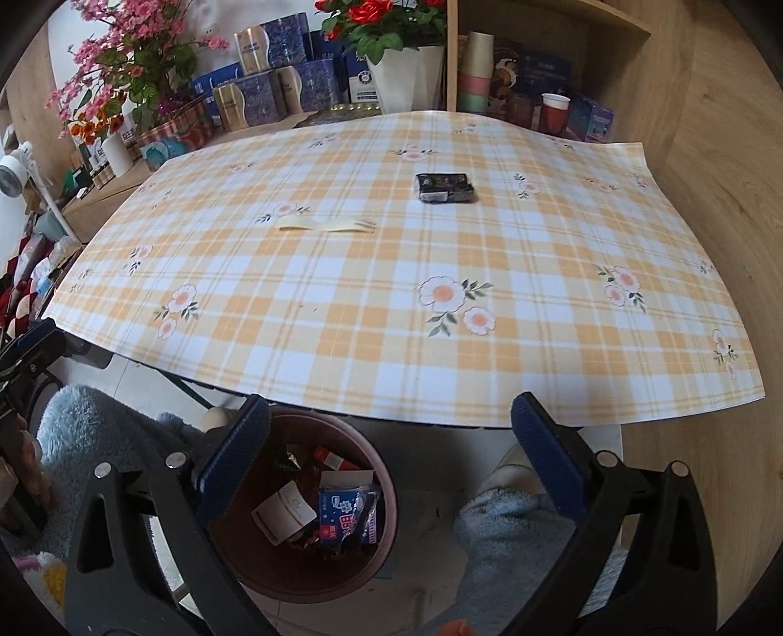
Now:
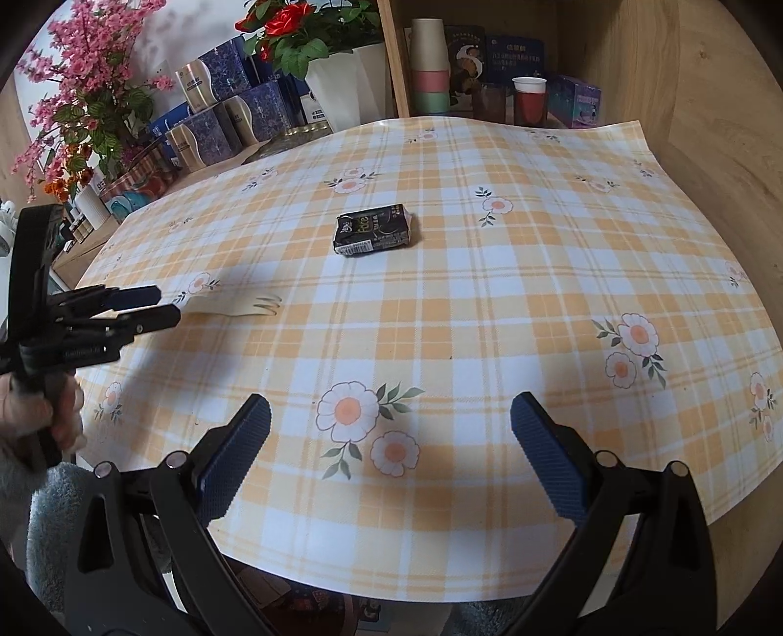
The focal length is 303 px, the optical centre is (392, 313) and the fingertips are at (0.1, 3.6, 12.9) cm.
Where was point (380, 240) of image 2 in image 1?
[453, 194]
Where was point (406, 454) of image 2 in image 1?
[487, 321]
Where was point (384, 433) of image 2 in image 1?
[470, 308]
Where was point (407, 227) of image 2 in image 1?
[472, 189]
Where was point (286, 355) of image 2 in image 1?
[387, 258]
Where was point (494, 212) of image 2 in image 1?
[527, 191]
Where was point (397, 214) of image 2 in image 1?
[462, 180]
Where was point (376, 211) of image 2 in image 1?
[446, 175]
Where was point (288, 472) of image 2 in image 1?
[398, 334]
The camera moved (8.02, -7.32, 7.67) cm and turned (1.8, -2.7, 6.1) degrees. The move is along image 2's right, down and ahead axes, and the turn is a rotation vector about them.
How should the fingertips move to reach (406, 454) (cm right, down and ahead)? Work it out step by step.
Match in image 1: (487, 321)
Lens distortion: too large to triangulate
Depth ≈ 15.4 cm
Right of the camera ≈ 0.8 cm
Down from the camera ≈ 7.8 cm
Offset = (right, down, depth) − fingertips = (0.8, 7.8, 15.4) − (0.1, 3.6, 12.9) = (0.7, 4.2, 2.5) cm
Would the fingertips close on that exact spot? no
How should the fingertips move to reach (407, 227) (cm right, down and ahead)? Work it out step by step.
Match in image 1: (472, 189)
Lens distortion: too large to triangulate
Depth ≈ 24.3 cm
Right of the camera ≈ 1.3 cm
Down from the camera ≈ -7.1 cm
Offset = (right, down, depth) − fingertips = (1.3, -7.1, 24.3) − (0.1, 3.6, 12.9) = (1.2, -10.7, 11.4) cm
Would the fingertips close on that exact spot? no
